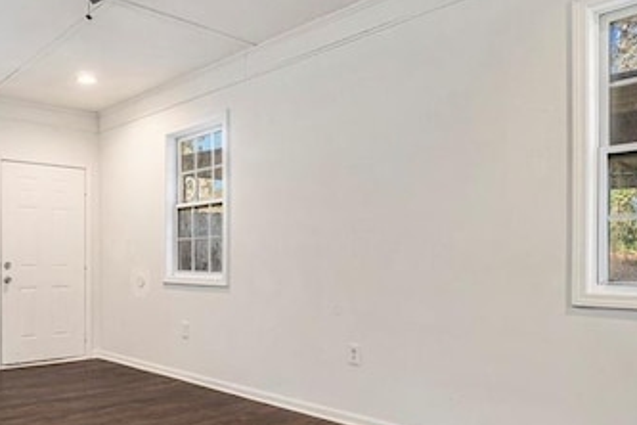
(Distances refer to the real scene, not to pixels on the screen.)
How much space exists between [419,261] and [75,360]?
392cm

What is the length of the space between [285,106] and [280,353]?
1804 millimetres

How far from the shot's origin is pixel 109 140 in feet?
19.4

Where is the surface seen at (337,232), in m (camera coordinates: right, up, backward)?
(0.10, -0.14, -3.91)

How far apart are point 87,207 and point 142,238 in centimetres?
93

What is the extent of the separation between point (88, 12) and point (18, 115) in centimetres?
239

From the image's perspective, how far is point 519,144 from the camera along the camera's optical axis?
3.22 m

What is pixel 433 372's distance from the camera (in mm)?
3418

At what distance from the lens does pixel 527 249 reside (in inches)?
124

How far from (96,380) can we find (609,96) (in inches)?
164

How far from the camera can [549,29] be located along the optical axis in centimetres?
318

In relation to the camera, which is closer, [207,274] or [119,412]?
[119,412]

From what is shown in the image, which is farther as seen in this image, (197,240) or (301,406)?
(197,240)

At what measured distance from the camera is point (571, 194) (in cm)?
304

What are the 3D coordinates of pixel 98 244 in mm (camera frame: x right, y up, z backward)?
(-2409, -338, -5941)

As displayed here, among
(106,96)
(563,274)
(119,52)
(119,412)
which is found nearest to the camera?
(563,274)

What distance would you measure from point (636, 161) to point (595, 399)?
3.65ft

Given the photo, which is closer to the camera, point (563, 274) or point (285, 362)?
point (563, 274)

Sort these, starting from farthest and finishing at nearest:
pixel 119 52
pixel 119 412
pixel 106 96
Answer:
pixel 106 96 → pixel 119 52 → pixel 119 412

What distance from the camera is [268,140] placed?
4.40 meters

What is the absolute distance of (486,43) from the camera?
337 centimetres

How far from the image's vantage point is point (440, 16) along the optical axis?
11.6 ft

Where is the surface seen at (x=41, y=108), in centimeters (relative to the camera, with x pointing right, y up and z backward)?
(-286, 109, -559)
